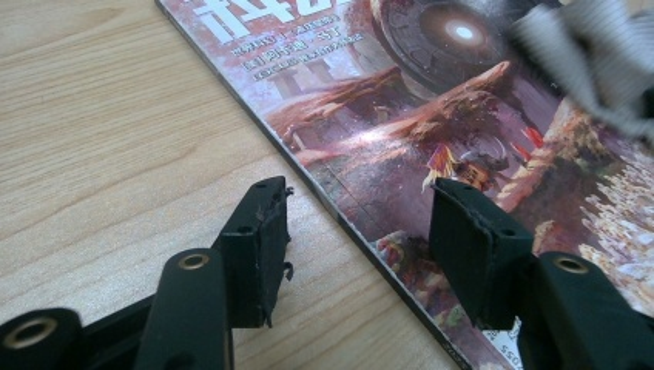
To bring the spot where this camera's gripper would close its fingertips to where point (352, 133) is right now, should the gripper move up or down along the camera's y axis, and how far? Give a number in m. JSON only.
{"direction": "up", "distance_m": 0.028}

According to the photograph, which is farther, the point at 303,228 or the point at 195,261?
the point at 303,228

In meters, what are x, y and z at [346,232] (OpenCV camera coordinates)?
(0.006, 0.016, 0.113)

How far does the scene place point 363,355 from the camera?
93mm

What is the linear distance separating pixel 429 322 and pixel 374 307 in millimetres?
17

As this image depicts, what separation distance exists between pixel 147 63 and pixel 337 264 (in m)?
0.12

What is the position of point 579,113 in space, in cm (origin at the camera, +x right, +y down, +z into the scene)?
(11.7, -3.3, 15.4)

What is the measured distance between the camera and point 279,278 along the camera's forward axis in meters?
0.10

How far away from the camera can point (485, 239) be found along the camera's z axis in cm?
6.6

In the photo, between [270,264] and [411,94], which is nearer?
[270,264]

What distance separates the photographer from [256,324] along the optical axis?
0.238 feet

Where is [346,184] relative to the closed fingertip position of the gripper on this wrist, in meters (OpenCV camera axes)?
(-0.003, -0.008, 0.007)

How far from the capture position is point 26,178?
108 millimetres

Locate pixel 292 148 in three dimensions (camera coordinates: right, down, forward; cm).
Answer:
(-1.3, -1.4, 12.7)

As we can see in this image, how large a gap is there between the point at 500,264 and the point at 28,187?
0.14 metres

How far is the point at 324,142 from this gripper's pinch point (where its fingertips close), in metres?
0.03

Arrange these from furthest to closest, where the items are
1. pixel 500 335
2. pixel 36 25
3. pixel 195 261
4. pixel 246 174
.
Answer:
pixel 36 25
pixel 246 174
pixel 500 335
pixel 195 261

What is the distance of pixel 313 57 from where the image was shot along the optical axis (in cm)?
15.5

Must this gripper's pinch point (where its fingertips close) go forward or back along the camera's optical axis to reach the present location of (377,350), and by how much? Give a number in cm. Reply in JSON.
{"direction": "back", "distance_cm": 1.9}

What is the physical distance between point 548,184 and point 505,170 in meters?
0.02

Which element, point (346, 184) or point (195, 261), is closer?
point (195, 261)

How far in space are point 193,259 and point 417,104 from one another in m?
0.11

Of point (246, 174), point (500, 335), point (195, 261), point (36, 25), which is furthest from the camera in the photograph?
point (36, 25)

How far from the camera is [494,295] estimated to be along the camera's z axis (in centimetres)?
6.7

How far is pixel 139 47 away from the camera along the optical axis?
0.15m

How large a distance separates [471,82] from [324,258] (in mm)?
109

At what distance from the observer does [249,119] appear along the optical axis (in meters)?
0.13
